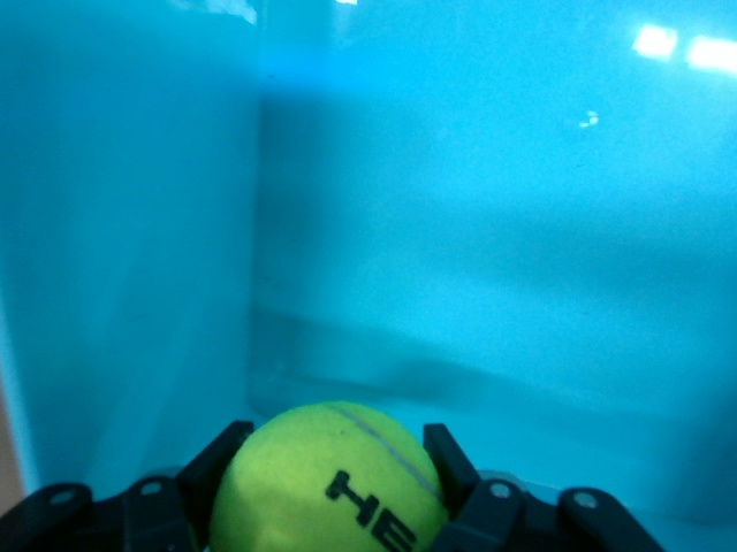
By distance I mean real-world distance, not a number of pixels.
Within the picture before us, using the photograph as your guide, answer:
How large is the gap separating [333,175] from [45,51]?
94 mm

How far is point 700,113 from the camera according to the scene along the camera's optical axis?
13.7 centimetres

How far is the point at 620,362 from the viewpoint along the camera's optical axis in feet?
0.561

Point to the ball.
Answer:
(329, 477)

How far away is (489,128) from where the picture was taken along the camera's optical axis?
14.9 cm

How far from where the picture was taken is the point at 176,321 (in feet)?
0.455

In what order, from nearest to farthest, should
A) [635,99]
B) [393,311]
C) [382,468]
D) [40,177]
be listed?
[40,177] → [382,468] → [635,99] → [393,311]

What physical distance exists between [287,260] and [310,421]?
7.6cm

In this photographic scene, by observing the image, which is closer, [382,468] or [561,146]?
[382,468]

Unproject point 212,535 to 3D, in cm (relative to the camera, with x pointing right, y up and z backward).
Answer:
(-3.1, -5.1, -8.8)

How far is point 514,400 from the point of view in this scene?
0.185m

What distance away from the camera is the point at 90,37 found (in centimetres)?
8.8

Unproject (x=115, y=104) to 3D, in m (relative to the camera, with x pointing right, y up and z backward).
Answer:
(-0.057, 0.039, -0.099)

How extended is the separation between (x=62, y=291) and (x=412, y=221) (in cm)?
11.0

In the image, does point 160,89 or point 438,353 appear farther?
point 438,353

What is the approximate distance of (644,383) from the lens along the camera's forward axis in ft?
0.565

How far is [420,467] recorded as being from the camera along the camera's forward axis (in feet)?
0.382

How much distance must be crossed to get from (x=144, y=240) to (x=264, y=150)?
0.064 meters
